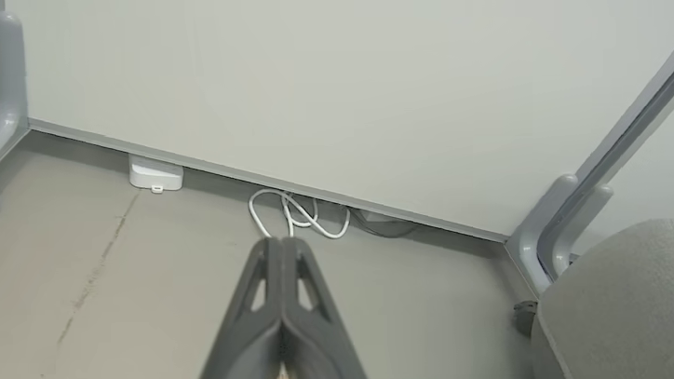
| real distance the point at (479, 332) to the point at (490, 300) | 101mm |
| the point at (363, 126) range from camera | 758mm |
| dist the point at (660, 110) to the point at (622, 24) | 183mm |
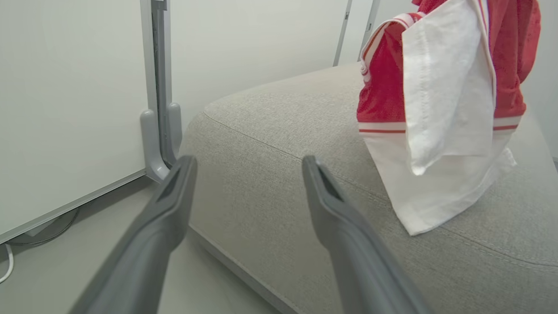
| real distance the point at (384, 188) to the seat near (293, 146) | 122mm |
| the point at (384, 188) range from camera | 314mm |
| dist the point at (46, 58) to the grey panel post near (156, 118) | 274mm |
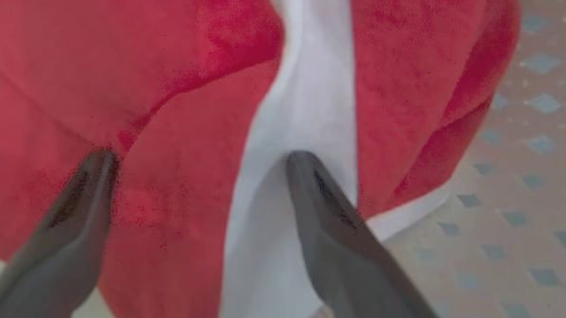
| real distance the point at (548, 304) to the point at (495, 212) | 30mm |
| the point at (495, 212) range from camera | 144mm |
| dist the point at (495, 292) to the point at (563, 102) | 54mm |
